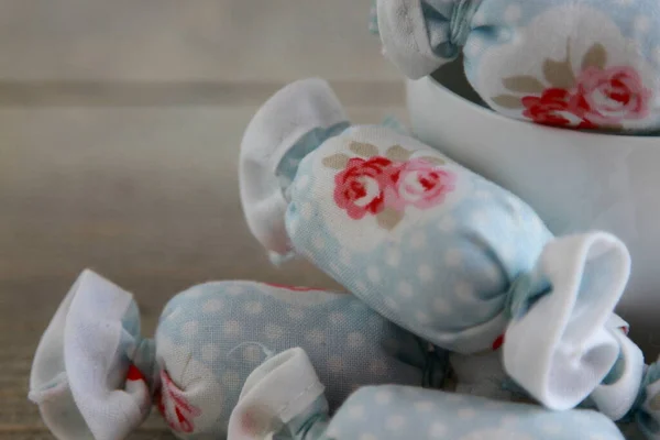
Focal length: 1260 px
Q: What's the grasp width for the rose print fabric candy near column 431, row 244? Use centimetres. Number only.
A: 3.7
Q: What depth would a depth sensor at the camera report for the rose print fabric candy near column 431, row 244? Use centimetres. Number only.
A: 27.2
